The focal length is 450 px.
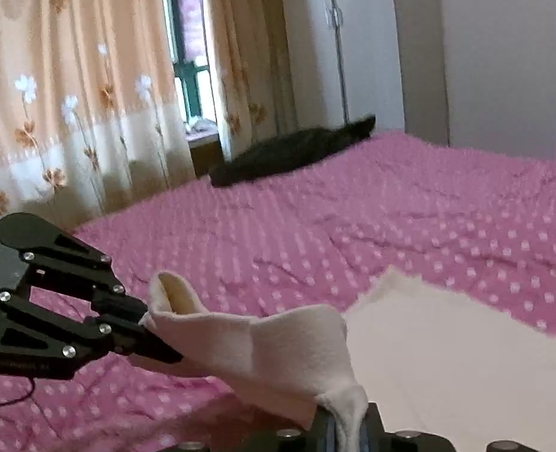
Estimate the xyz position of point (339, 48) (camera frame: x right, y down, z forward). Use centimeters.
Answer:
(28.1, -91.3, 212.2)

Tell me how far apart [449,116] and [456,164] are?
1.335 meters

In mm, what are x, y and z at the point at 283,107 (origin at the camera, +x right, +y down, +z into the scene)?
(18, -682, 2495)

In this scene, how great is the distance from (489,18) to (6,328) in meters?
2.319

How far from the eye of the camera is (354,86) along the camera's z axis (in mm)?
2138

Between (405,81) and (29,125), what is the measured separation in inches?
66.89

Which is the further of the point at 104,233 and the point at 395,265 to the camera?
the point at 104,233

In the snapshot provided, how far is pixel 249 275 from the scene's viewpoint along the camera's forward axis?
0.515 meters

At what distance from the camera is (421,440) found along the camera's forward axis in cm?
8.4

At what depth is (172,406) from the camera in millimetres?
366

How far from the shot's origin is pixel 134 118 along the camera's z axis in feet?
6.713

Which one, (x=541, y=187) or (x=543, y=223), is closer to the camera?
(x=543, y=223)

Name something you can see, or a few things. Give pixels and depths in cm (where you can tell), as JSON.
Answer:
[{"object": "cream garment", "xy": [494, 370], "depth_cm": 30.2}, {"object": "black garment", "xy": [296, 158]}]

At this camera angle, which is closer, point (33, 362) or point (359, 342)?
point (33, 362)

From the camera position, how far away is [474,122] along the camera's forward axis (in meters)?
2.147

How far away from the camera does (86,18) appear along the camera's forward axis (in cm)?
178.1

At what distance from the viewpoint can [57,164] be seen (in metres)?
1.840

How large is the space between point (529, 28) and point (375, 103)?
864 mm
